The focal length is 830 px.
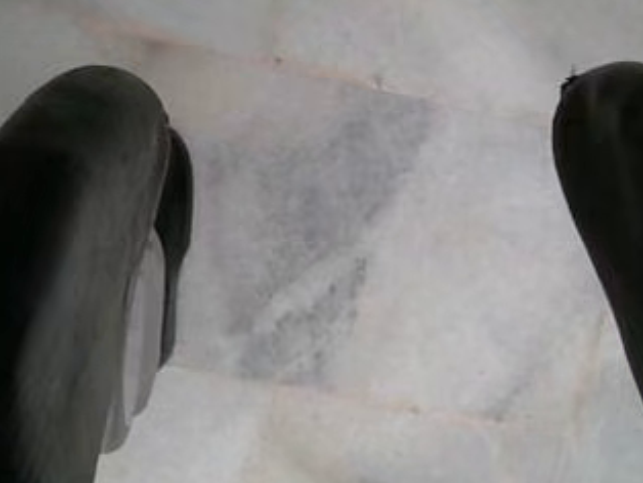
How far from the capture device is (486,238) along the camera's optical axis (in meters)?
0.662

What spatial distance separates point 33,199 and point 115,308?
0.017 m

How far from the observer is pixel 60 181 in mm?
73

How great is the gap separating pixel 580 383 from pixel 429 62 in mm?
295

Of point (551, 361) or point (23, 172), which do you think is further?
point (551, 361)

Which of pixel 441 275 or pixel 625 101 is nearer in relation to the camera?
pixel 625 101

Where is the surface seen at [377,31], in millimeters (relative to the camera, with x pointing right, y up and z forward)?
(43, 161, 622)

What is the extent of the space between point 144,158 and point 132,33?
550 millimetres

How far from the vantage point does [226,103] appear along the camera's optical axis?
62.6cm

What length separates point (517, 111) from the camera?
64.1 centimetres

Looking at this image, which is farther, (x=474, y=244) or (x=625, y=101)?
(x=474, y=244)

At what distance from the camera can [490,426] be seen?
696mm

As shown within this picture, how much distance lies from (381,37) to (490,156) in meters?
0.126

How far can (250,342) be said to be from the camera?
671 mm

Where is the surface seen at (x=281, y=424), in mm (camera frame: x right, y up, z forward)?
(-32, -148, 686)

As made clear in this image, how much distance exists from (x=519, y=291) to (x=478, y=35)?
0.682 ft

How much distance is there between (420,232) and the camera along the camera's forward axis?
65.8cm

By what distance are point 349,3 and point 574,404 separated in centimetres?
37.7

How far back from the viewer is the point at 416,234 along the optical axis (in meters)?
0.658

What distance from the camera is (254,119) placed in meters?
0.630

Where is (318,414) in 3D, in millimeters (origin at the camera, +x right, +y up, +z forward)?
(-2, -140, 687)
